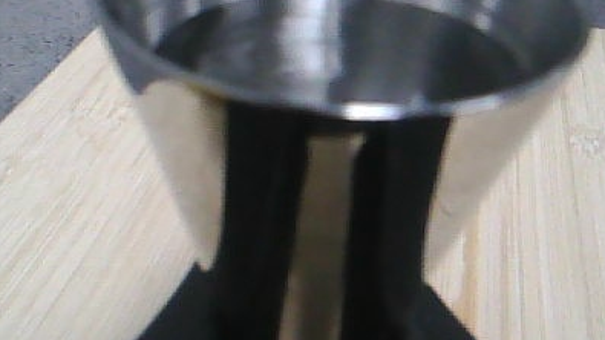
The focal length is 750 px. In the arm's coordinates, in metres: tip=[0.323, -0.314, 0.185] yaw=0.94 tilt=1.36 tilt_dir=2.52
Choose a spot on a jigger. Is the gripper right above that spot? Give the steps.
Jigger: pixel (340, 63)
Where the gripper would land: (303, 294)
Error right in the image ≈ 0.005 m
Error up in the image ≈ 0.002 m
Image right, in the arm's axes = (cos(yaw), sin(yaw)) = (cos(0.94), sin(0.94)) = (0.590, 0.808)
Image up, in the arm's axes = (-sin(yaw), cos(yaw)) = (-0.808, 0.590)
Move = error right · image right + error up · image up = 0.005 · (0.590, 0.808) + 0.002 · (-0.808, 0.590) = (0.001, 0.005) m
Target = tip + move = (0.323, -0.314) + (0.001, 0.005) = (0.324, -0.309) m
Length of the move = √(0.001² + 0.005²) = 0.005 m
Lined up (within 0.02 m)? 0.005 < 0.02, so yes
